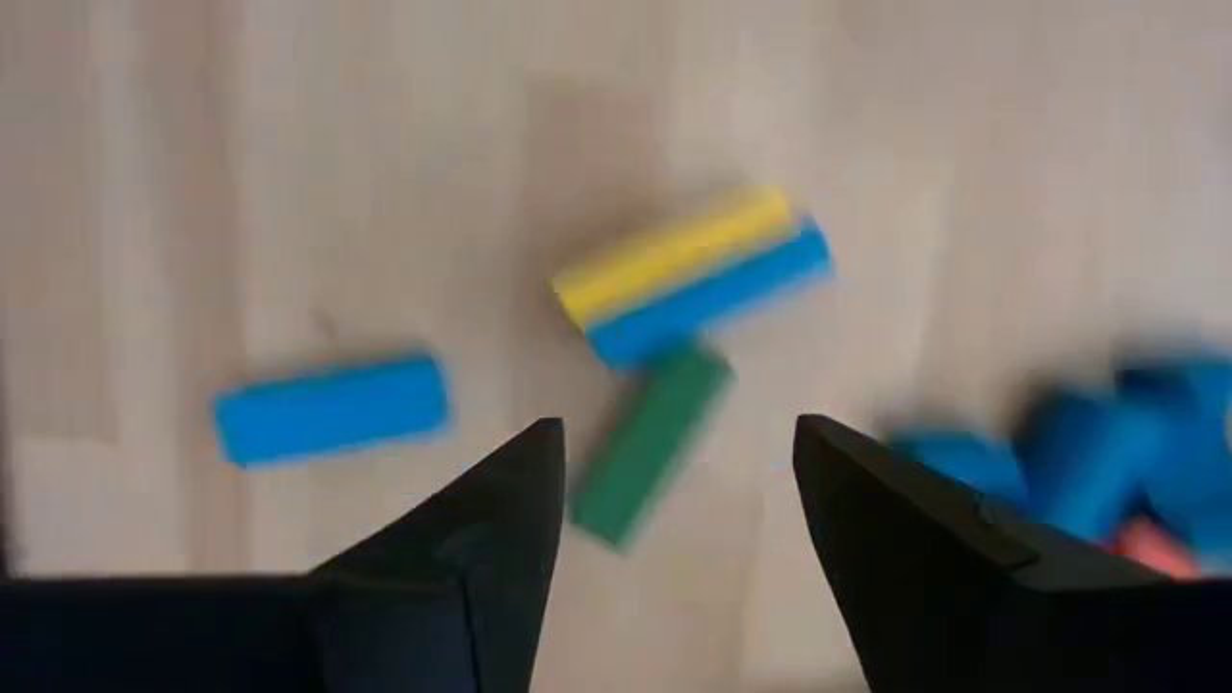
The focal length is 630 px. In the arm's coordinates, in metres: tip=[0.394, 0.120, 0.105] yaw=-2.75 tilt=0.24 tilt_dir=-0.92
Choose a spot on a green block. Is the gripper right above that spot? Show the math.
Green block: pixel (647, 441)
Spot straight below the gripper: (664, 365)
Error right in the image ≈ -0.005 m
Error up in the image ≈ -0.026 m
Image right, in the arm's axes = (cos(yaw), sin(yaw)) = (cos(-2.75), sin(-2.75)) = (-0.924, -0.382)
Image up, in the arm's axes = (-sin(yaw), cos(yaw)) = (0.382, -0.924)
Move = error right × image right + error up × image up = -0.005 × (-0.924, -0.382) + (-0.026) × (0.382, -0.924) = (-0.005, 0.026) m
New position = tip + move = (0.394, 0.120) + (-0.005, 0.026) = (0.389, 0.146) m
Distance to move = √((-0.005)² + 0.026²) = 0.026 m
Lined up (within 0.02 m)? 0.026 ≥ 0.02, so no
